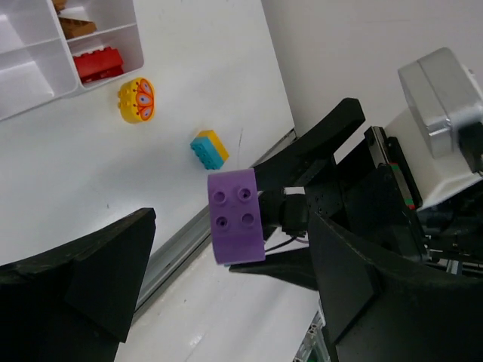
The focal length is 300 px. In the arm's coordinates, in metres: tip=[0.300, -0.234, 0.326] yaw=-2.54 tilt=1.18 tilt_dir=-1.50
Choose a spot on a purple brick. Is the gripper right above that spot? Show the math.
Purple brick: at (237, 234)
Where the gripper would land: (34, 203)
Error right in the image ≈ 0.031 m
Error up in the image ≈ -0.014 m
Image right, in the arm's axes = (cos(yaw), sin(yaw)) = (cos(-2.54), sin(-2.54)) = (-0.824, -0.566)
Image up, in the arm's axes = (-sin(yaw), cos(yaw)) = (0.566, -0.824)
Move = error right × image right + error up × image up = 0.031 × (-0.824, -0.566) + (-0.014) × (0.566, -0.824) = (-0.033, -0.006) m
New position = tip + move = (0.300, -0.234) + (-0.033, -0.006) = (0.267, -0.240) m
Distance to move = √((-0.033)² + (-0.006)²) = 0.034 m
Lined up (within 0.02 m)? 0.034 ≥ 0.02, so no
